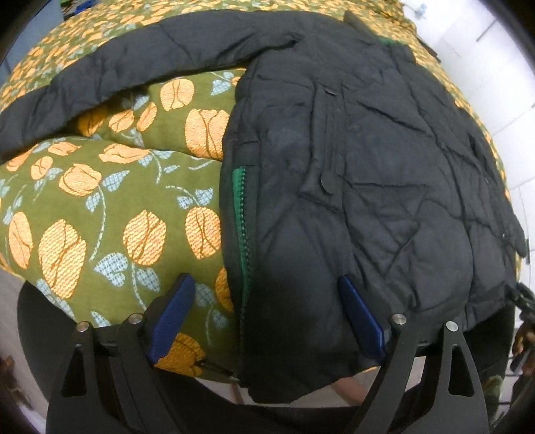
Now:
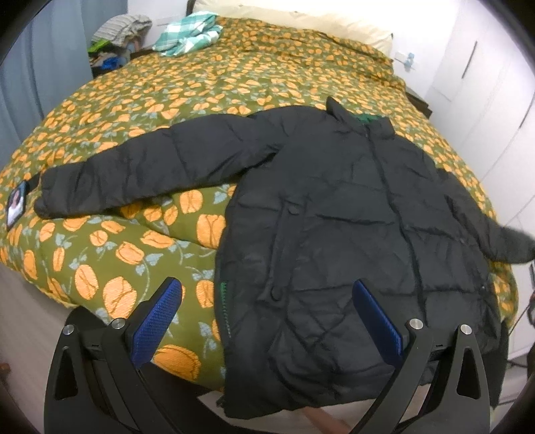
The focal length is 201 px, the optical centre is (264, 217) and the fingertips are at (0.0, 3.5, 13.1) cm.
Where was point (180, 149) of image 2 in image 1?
[174, 36]
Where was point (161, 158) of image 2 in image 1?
[149, 47]
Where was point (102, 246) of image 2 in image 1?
[42, 177]
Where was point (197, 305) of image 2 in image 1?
[188, 253]
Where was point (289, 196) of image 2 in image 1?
[320, 79]
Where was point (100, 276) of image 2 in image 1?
[35, 225]
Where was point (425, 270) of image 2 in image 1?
[465, 196]
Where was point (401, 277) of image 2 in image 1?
[450, 194]
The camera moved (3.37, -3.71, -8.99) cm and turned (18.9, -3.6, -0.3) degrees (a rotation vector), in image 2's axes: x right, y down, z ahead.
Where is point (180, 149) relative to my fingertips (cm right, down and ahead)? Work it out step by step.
In image 1: (174, 36)
Lens distortion: too large to triangulate
Depth by eye: about 29.0 cm
Right of the camera: about -13.4 cm
Down from the camera: about -11.0 cm
Offset = (right, down, depth) - fingertips = (-13.4, -11.0, 29.0) - (0.0, 3.5, 13.1) = (-13.4, -14.5, 15.9) cm
Between the fingers? no
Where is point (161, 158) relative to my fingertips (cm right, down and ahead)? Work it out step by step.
In image 1: (149, 47)
Lens distortion: too large to triangulate
Depth by eye: about 27.7 cm
Right of the camera: about -16.1 cm
Down from the camera: about -9.3 cm
Offset = (right, down, depth) - fingertips = (-16.1, -9.3, 27.7) - (0.0, 3.5, 13.1) = (-16.1, -12.8, 14.6) cm
Between the fingers? no
